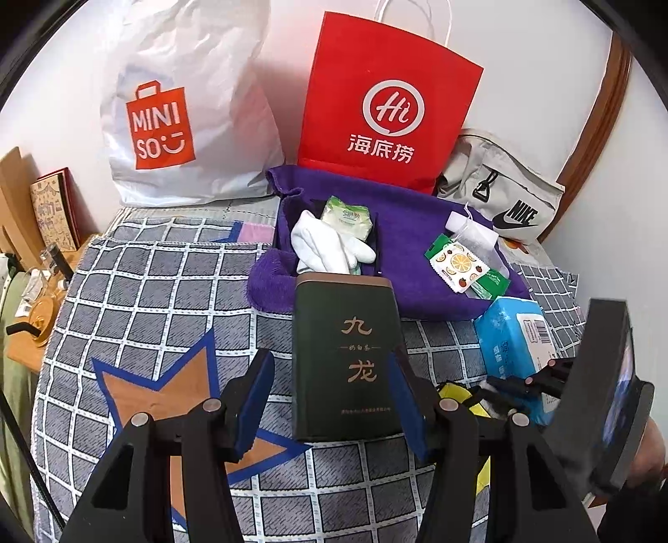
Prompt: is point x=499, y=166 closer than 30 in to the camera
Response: Yes.

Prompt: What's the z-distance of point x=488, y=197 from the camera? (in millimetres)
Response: Approx. 371 mm.

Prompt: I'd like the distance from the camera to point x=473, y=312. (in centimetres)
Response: Approx. 26.0 cm.

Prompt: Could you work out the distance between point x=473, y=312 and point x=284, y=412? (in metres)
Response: Approx. 0.225 m.

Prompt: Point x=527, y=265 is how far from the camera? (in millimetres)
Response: Approx. 404 mm.

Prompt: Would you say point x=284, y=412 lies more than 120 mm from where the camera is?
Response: Yes.

